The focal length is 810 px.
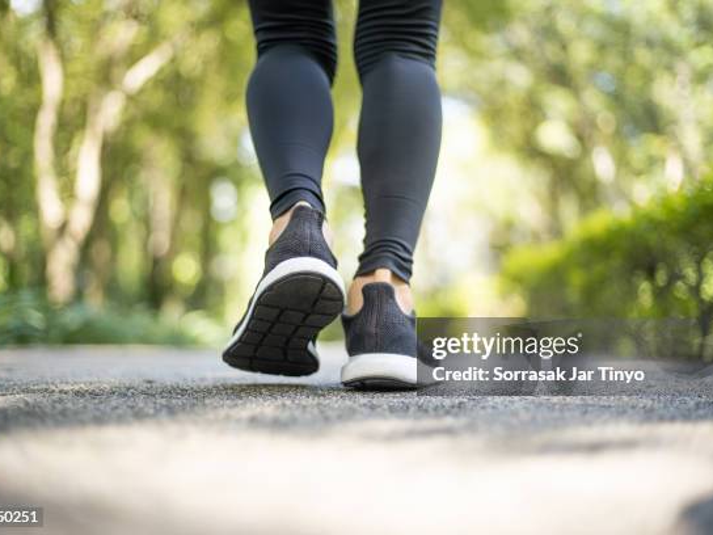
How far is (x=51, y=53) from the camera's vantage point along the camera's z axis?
8983 millimetres

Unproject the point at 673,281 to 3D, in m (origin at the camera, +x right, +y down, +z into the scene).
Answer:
(1.67, 0.07, 4.31)

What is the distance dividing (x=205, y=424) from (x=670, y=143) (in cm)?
1366

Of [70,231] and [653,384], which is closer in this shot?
[653,384]

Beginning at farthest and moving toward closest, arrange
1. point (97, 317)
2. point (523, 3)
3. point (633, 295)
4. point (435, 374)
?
point (523, 3)
point (97, 317)
point (633, 295)
point (435, 374)

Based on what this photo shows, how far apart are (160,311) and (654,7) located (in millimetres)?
9739

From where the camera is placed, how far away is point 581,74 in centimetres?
1403

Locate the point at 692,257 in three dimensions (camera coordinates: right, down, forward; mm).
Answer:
(1645, -48, 3989)

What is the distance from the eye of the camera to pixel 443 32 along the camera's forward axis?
14.0 metres

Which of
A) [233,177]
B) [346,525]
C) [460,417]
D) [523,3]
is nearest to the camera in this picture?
[346,525]

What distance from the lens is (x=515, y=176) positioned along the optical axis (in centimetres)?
2075

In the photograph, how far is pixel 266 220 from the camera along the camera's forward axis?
680 inches

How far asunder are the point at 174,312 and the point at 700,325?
1289 centimetres

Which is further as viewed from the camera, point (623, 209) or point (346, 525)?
point (623, 209)

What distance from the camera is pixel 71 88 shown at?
35.8 feet

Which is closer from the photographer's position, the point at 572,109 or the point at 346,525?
the point at 346,525

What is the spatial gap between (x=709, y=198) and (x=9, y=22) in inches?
351

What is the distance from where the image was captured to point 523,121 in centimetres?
1904

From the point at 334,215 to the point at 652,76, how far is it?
566 inches

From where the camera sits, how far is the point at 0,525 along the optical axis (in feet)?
2.50

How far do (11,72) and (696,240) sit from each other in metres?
9.68

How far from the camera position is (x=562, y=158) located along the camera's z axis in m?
18.8

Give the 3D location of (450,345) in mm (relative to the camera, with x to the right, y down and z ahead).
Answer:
(182, 151, 1576)
